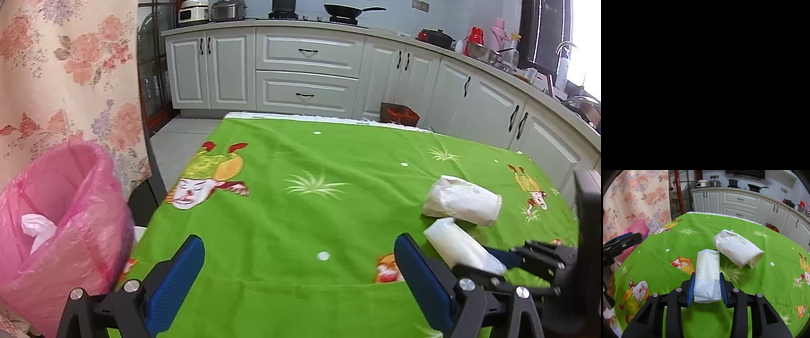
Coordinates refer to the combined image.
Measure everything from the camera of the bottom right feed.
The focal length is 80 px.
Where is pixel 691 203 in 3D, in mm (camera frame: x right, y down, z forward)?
(-423, -1416, 1824)

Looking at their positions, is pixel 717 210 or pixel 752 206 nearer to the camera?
pixel 752 206

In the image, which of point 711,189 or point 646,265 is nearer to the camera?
point 646,265

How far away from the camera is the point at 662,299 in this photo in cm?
6.2

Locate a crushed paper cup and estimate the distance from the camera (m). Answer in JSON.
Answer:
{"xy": [739, 248], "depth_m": 0.118}

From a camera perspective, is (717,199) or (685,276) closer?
(685,276)

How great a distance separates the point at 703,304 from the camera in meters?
0.107

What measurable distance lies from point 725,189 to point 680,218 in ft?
4.368

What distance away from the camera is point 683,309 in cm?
10.2

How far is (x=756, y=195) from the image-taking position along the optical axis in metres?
0.855

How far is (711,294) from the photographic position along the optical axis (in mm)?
87

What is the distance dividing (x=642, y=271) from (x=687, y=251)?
137 millimetres

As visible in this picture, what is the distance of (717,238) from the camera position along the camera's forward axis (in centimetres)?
14.8

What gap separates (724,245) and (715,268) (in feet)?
0.145

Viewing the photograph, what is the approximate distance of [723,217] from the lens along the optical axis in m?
0.316

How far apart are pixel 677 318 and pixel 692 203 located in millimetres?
2351

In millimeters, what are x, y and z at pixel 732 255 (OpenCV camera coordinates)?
(40, 0, 120)

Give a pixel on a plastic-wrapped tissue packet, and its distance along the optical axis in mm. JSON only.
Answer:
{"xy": [707, 273], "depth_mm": 107}

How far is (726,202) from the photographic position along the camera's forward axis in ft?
4.133
